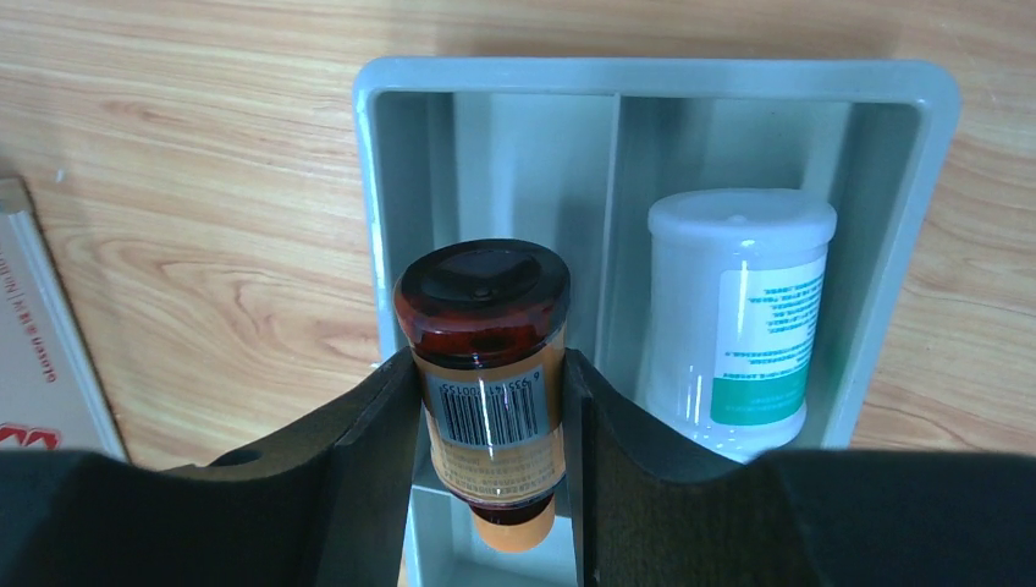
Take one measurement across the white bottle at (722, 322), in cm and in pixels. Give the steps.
Physical size ≈ 4.2 cm
Edge pixels: (651, 319), (814, 328)
Apparent size = √((814 − 651)² + (328 − 319)²) = 163 px
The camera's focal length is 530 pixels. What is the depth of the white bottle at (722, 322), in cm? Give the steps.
Depth = focal length × physical size / apparent size = 530 × 4.2 / 163 = 13.7 cm
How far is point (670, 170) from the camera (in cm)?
16.3
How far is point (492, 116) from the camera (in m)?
0.17
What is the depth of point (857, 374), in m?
0.14
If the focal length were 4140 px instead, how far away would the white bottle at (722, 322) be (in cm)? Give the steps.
Depth = focal length × physical size / apparent size = 4140 × 4.2 / 163 = 106.7 cm
